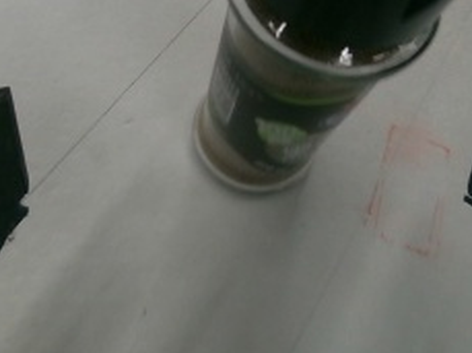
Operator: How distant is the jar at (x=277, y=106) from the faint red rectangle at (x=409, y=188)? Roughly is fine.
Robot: The real-world distance between the faint red rectangle at (x=409, y=188) and the jar at (x=277, y=106) is approximately 8 centimeters.
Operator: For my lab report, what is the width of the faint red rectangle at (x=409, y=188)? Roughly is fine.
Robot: To fit around the faint red rectangle at (x=409, y=188), the fingers should spread 3 centimeters.
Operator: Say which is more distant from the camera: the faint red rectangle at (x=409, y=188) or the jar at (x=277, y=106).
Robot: Between the faint red rectangle at (x=409, y=188) and the jar at (x=277, y=106), the greater distance from the camera belongs to the faint red rectangle.
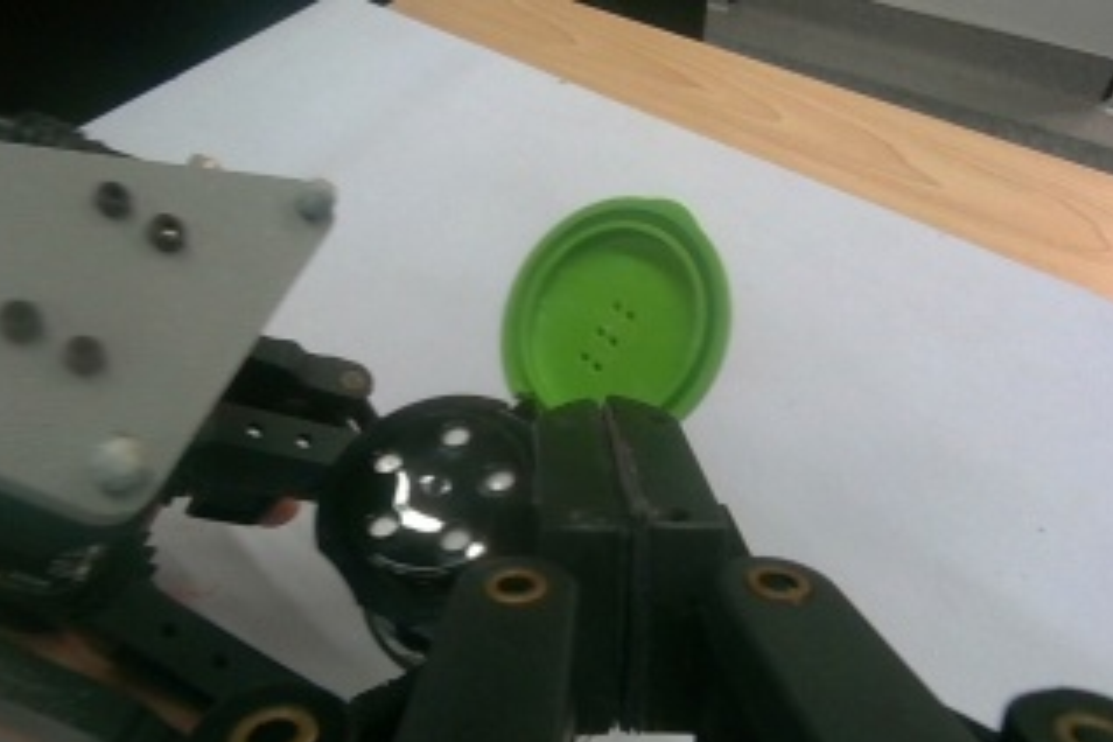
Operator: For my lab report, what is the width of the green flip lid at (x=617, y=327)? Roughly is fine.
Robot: To fit around the green flip lid at (x=617, y=327), the fingers should spread 4 centimeters.
